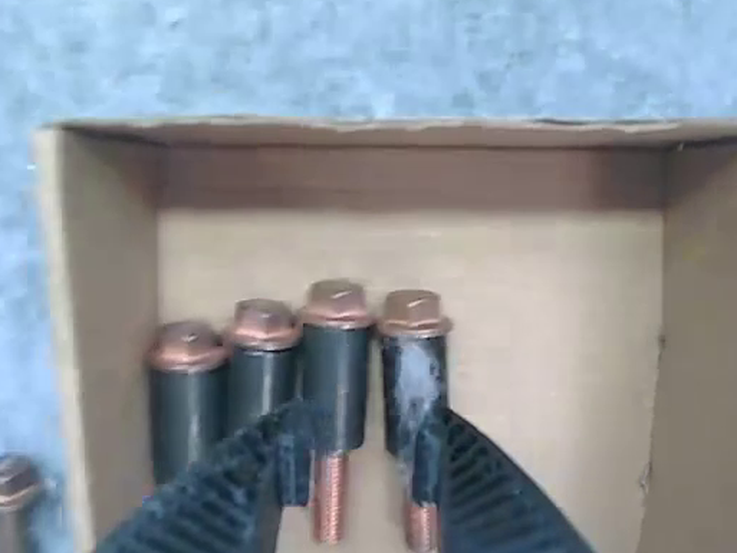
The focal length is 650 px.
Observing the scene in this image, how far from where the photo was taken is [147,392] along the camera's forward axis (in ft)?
0.55

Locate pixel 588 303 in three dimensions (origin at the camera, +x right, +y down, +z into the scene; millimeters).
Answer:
(61, 8, 181)

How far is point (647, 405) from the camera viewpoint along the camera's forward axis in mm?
186

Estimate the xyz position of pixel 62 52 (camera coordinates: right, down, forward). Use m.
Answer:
(-0.080, -0.058, 0.172)

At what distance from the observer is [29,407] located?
18.5 cm

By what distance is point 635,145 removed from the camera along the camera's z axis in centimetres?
17.2

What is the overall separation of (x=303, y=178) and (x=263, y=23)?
4.1 cm

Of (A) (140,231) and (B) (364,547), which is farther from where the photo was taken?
(B) (364,547)

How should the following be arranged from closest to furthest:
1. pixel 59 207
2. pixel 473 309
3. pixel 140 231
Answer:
pixel 59 207
pixel 140 231
pixel 473 309

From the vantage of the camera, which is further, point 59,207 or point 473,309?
point 473,309

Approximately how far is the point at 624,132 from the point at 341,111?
7.4 cm

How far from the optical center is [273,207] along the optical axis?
0.578ft

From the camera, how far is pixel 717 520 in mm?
157

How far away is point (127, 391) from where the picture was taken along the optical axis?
0.505 feet

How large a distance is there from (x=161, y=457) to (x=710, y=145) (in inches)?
6.18

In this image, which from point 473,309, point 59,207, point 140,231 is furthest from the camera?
point 473,309

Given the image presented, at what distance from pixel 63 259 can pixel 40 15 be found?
83 millimetres

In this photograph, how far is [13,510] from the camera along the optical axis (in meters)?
0.18

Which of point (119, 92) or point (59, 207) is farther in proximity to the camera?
point (119, 92)

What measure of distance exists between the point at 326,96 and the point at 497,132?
0.06 meters

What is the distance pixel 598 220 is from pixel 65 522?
6.97 inches

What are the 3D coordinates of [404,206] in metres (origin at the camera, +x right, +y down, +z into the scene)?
(0.010, -0.019, 0.177)

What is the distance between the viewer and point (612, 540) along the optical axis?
19.3 centimetres
